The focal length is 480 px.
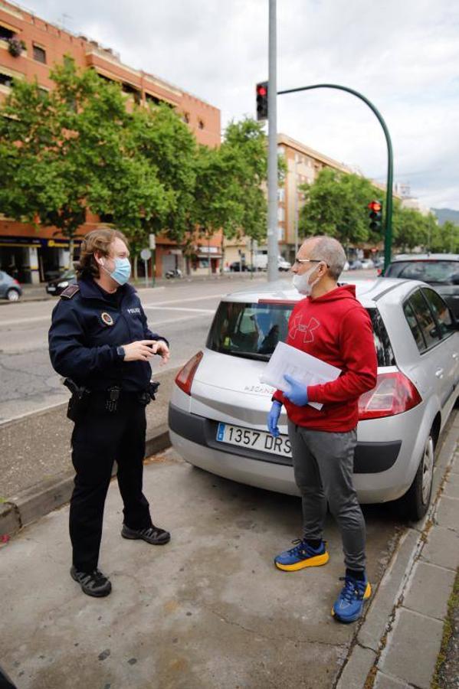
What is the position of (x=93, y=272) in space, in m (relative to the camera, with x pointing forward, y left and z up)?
(2.37, 0.68, 0.36)

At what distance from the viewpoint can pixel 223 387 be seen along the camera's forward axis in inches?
120

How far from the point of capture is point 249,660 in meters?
2.03

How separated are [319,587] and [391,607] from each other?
367 mm

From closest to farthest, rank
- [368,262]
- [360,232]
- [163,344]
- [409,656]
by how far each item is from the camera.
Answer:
[409,656] → [163,344] → [360,232] → [368,262]

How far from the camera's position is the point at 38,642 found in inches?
84.2

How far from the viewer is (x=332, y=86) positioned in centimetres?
1259

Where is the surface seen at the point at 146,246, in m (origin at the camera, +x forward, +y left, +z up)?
(33.78, 5.87, 6.99)

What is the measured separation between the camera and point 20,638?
2.16 metres

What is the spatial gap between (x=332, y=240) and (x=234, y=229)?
4138cm

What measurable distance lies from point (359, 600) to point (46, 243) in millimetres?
34535

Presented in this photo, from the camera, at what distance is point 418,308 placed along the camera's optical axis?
3.66 meters

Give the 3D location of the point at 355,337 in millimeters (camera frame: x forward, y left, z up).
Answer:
(2080, -549, 28)

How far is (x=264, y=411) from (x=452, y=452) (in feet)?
7.74

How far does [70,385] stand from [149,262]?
41.8 m

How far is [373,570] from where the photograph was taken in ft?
8.68

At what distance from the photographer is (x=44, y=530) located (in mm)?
3053

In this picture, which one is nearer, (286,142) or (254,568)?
(254,568)

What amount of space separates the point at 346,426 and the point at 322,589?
0.95m

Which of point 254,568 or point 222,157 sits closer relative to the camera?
point 254,568

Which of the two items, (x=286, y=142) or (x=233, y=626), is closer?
(x=233, y=626)

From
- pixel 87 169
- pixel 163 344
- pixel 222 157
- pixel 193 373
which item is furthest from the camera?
pixel 222 157

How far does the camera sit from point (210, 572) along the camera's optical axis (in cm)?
263
